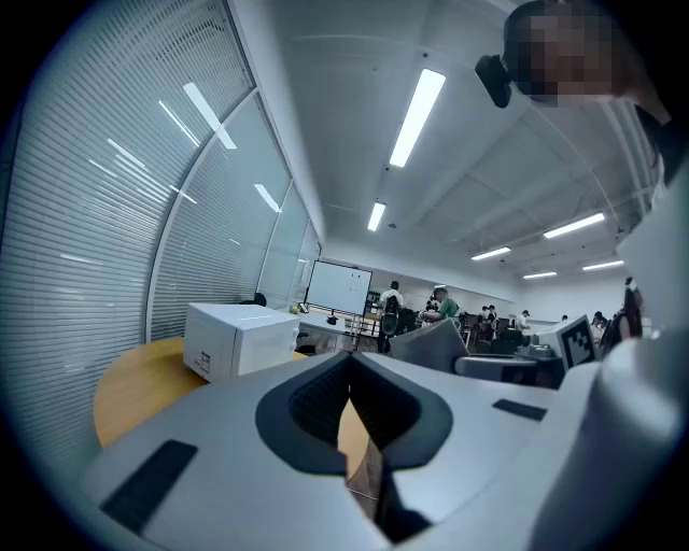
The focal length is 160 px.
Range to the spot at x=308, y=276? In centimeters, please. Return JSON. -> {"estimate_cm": 365.4}
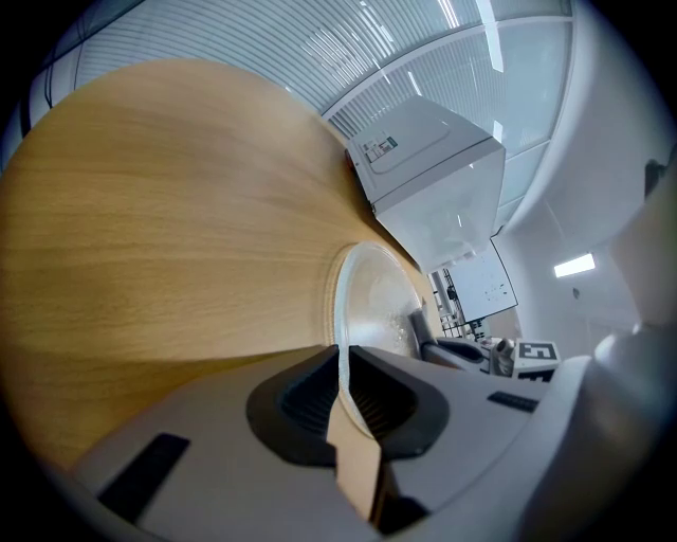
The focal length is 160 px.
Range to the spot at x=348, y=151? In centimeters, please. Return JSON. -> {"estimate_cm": 36.7}
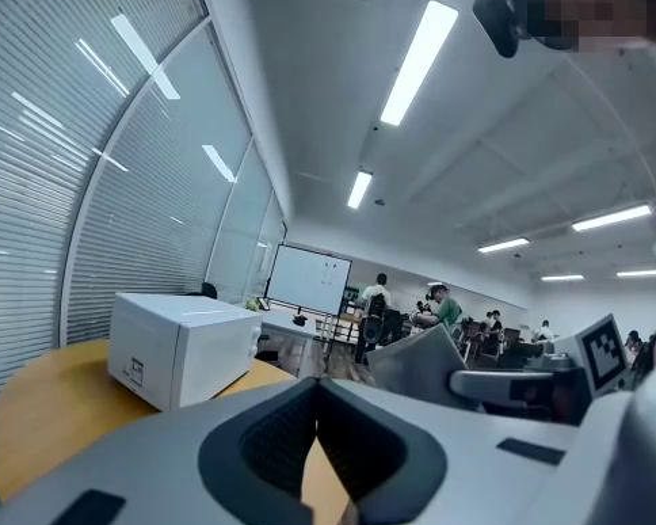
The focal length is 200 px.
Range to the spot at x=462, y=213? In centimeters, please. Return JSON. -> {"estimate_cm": 415.6}
